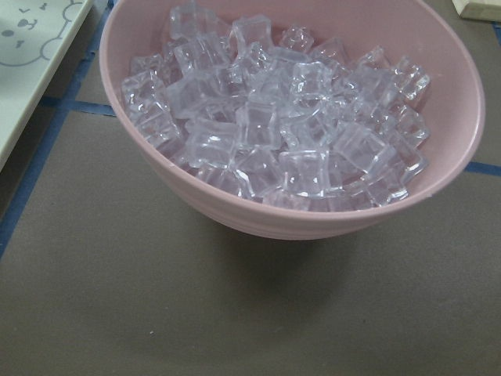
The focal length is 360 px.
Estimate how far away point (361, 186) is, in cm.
20.2
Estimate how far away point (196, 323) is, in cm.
21.0
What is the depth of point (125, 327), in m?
0.204
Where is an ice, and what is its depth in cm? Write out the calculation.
Position in the image: (296, 38)
Endpoints: (283, 33), (313, 43)
Span in the image = √((313 − 283)² + (43 − 33)²) = 32 px
Physical span ≈ 2.3 cm
Depth = focal length × physical span / span in the image = 360 × 2.3 / 32 = 25.9 cm
